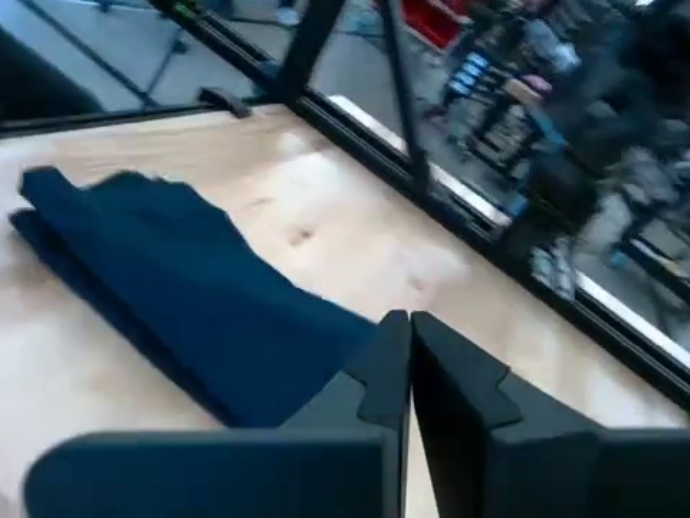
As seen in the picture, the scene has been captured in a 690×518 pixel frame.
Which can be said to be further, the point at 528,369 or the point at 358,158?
the point at 358,158

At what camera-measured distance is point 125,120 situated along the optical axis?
42.9 cm

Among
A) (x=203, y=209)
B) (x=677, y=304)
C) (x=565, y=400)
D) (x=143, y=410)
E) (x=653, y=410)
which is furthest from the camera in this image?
(x=677, y=304)

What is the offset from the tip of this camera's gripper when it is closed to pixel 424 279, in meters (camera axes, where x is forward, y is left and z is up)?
(0.361, -0.066, -0.003)

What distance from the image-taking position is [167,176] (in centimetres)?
39.3

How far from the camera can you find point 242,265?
35.4 cm

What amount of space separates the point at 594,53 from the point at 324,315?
28.0cm

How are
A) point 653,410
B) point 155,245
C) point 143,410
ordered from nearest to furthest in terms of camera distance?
point 143,410 → point 155,245 → point 653,410

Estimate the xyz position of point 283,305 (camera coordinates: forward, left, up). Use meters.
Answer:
(0.343, 0.044, -0.034)

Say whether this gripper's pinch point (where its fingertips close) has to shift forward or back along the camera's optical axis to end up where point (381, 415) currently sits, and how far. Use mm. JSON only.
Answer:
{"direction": "back", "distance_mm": 48}

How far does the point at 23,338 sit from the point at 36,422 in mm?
47

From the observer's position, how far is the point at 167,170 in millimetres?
400

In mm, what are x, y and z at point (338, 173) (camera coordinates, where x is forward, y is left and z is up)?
(557, 7, 102)

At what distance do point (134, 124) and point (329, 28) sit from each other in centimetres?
27.4

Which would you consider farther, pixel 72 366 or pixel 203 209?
pixel 203 209

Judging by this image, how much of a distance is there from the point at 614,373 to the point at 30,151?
1.958 ft

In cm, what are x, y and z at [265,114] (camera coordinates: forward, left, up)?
(57.8, 9.7, 17.8)

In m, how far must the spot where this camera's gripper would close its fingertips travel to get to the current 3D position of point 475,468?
0.047

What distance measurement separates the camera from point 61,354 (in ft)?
0.797

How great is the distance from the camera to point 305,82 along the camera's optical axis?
611 millimetres

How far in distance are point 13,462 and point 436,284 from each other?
1.192ft

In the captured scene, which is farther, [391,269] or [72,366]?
[391,269]

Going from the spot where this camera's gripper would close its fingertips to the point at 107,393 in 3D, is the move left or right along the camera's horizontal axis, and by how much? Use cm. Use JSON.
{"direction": "left", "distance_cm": 13.5}

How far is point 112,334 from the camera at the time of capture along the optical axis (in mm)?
265

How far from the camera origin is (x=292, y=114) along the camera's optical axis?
0.619m

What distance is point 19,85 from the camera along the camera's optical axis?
0.461 m

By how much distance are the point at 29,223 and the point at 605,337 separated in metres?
0.579
